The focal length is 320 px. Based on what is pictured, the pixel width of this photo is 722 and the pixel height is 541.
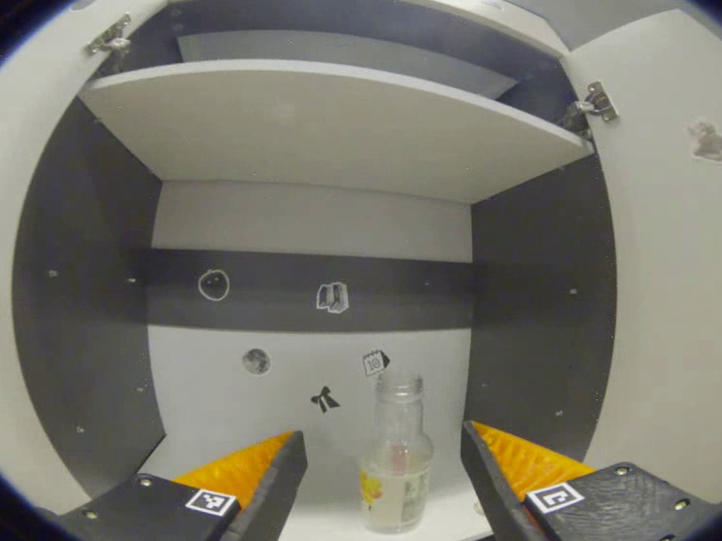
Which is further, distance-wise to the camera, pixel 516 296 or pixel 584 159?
pixel 516 296

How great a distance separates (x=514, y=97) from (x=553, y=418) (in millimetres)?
524

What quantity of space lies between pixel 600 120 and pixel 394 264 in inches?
14.58

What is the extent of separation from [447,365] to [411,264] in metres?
0.203

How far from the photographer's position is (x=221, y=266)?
41.4cm

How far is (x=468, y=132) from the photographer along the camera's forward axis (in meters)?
0.275

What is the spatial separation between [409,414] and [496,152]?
0.324 meters

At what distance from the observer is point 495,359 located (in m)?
0.428

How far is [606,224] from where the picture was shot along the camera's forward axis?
249 mm

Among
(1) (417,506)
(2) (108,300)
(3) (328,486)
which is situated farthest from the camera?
(3) (328,486)

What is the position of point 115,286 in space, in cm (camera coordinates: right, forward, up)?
(-29.0, 28.1, -1.9)

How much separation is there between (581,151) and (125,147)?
1.736 feet

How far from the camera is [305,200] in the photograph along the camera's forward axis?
44.6 centimetres

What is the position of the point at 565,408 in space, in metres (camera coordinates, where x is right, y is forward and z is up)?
(0.241, 0.276, -0.186)

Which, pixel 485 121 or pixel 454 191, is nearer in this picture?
pixel 485 121

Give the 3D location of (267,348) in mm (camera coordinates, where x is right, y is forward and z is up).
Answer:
(-136, 423, -127)

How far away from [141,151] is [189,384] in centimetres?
37.8

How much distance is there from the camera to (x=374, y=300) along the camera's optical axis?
1.509 feet

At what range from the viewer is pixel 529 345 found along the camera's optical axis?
36.1cm

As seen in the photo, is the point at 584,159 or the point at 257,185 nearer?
the point at 584,159

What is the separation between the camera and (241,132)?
0.929ft

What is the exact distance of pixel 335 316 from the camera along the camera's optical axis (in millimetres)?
446

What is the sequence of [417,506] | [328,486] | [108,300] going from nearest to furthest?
[417,506] → [108,300] → [328,486]
